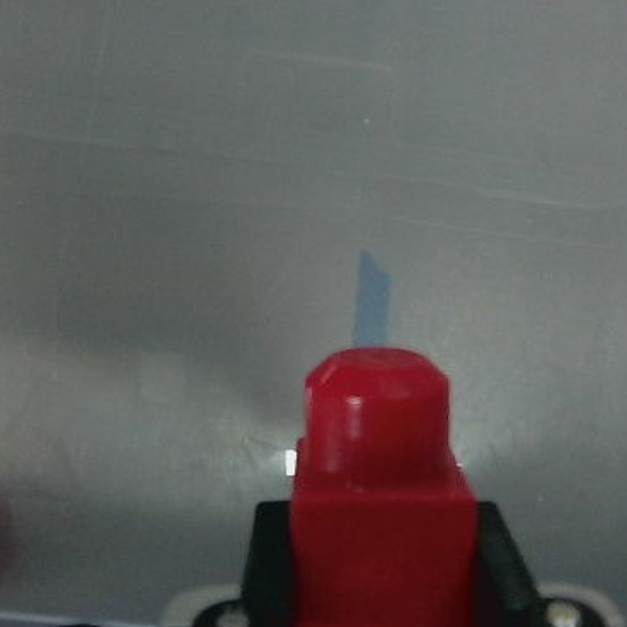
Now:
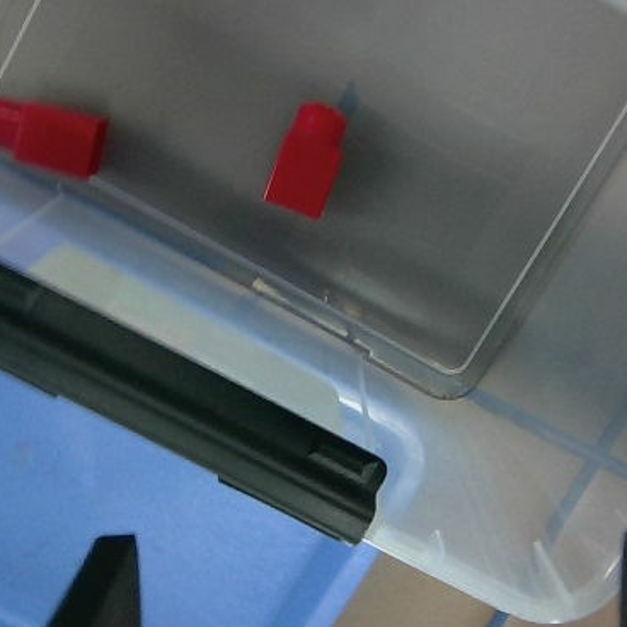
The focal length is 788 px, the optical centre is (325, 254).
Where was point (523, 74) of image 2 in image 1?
out of view
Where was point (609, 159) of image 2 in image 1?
out of view
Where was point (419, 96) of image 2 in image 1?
[487, 227]
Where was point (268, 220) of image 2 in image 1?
hidden
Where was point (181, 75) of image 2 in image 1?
[68, 365]
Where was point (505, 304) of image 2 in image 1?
out of view
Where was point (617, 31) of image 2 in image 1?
out of view
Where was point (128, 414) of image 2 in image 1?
out of view
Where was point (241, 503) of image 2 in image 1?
out of view
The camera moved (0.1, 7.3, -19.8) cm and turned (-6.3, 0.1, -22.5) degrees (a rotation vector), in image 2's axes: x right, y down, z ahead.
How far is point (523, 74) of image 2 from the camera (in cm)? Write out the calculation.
Same point in image 1: out of view, so can't triangulate
Depth ≈ 43.9 cm
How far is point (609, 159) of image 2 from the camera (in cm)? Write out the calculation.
Same point in image 1: out of view, so can't triangulate
Depth ≈ 45.1 cm
